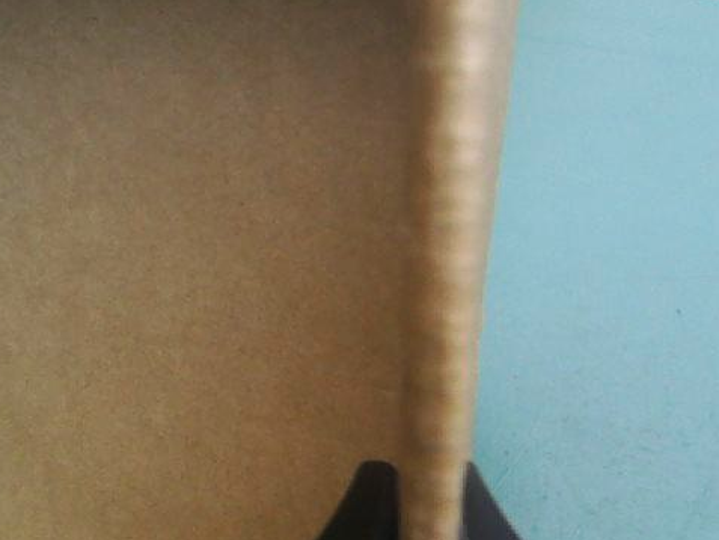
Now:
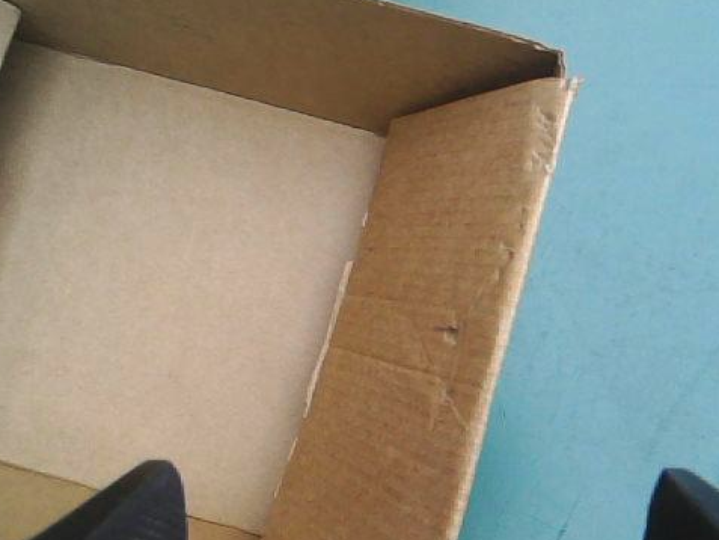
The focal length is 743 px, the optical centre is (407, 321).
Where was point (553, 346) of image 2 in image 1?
[553, 507]
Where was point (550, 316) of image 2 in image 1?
[547, 480]
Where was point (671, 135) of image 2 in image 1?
[630, 319]
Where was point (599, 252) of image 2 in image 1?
[582, 421]
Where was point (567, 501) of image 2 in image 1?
out of view
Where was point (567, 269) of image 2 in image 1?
[557, 438]
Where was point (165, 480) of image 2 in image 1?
on the gripper
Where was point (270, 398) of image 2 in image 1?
out of view
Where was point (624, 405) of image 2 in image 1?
out of view
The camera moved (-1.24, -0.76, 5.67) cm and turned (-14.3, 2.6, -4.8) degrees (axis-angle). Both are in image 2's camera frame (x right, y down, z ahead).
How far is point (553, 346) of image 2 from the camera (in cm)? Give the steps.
Match in image 1: (553, 507)
Lens distortion: small
With the camera's turn undone = (553, 507) rotated by (14.3, -2.6, 4.8) degrees = (506, 327)
Shift in x = 506 − 553 = -47 px
Pixels from centre = 506 − 407 = 99 px
Depth = (focal length × move right − pixels from centre × move ahead) ÷ shift = (743 × (-1.24) − 99 × 5.67) ÷ (-47) = (-921.32 − 561.33) ÷ (-47) = -1482.65 ÷ (-47) = 31.5 cm
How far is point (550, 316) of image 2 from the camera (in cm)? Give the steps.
Match in image 1: (547, 480)
Lens distortion: small
With the camera's turn undone = (547, 480) rotated by (14.3, -2.6, 4.8) degrees = (504, 301)
Shift in x = 504 − 550 = -46 px
Pixels from centre = 504 − 407 = 97 px
Depth = (focal length × move right − pixels from centre × move ahead) ÷ shift = (743 × (-1.24) − 97 × 5.67) ÷ (-46) = (-921.32 − 549.99) ÷ (-46) = -1471.31 ÷ (-46) = 32.0 cm
